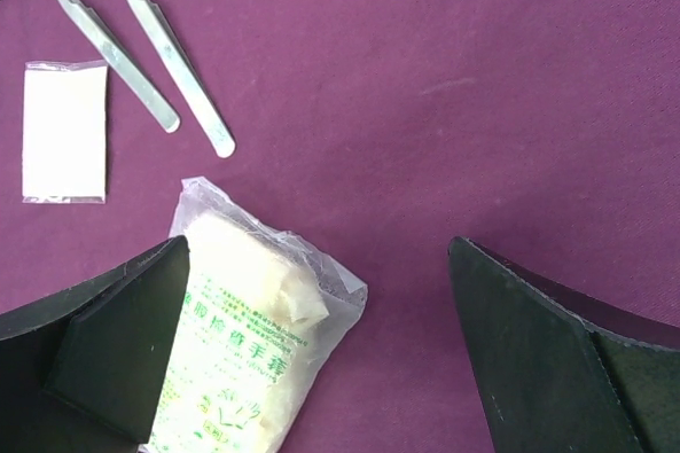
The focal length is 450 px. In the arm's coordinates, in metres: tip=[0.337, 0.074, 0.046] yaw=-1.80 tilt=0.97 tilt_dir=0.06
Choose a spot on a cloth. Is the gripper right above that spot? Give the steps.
Cloth: at (426, 77)
Where the gripper would land: (349, 242)
Error right in the picture: about 0.031 m
Error up in the picture: about 0.062 m
Picture right, in the arm's axes = (cos(yaw), sin(yaw)) = (cos(-1.80), sin(-1.80)) = (-0.227, -0.974)
Picture up, in the arm's axes = (-sin(yaw), cos(yaw)) = (0.974, -0.227)
Move = error right * picture right + error up * picture up = 0.031 * (-0.227, -0.974) + 0.062 * (0.974, -0.227) = (0.053, -0.044) m
New position = tip + move = (0.337, 0.074) + (0.053, -0.044) = (0.390, 0.030) m
Length of the move = sqrt(0.053^2 + (-0.044)^2) = 0.069 m
Lined up (within 0.02 m)? 0.069 >= 0.02, so no
